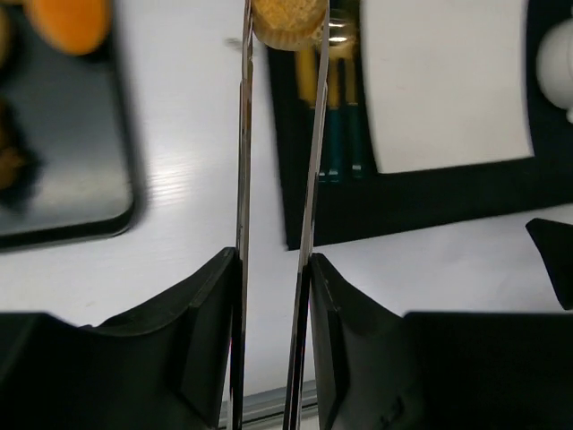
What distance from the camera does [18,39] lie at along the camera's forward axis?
0.31 meters

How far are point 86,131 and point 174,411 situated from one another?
0.33 m

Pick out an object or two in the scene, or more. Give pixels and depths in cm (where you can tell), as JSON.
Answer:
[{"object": "black mat", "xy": [430, 193], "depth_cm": 42.2}, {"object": "white sheet", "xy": [440, 81], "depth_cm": 40.6}, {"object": "black tray", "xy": [63, 161], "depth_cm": 33.1}, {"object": "worktop", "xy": [196, 134], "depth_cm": 35.9}, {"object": "bread", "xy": [288, 22]}, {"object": "orange pastry", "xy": [67, 18], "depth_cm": 29.1}]

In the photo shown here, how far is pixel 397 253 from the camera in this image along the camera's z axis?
0.43 meters

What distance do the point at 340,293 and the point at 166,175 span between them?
301mm

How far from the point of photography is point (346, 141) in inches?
15.14

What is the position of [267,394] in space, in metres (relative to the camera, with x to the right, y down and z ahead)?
(-0.022, 0.205, 0.407)

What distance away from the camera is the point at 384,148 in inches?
15.31

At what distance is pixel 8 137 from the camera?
31.6 cm

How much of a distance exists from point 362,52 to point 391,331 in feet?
1.29

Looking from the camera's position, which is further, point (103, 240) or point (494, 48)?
point (494, 48)

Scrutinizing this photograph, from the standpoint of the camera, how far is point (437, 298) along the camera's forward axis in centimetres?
45.1

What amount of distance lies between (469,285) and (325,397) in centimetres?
44.5

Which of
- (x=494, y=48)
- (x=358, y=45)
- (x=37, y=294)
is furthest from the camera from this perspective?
(x=494, y=48)

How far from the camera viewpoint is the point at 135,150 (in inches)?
13.62

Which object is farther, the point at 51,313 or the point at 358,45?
the point at 358,45

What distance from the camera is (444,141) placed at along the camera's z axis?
0.41 metres

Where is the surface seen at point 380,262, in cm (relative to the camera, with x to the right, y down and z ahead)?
(11.3, 5.4, 42.5)
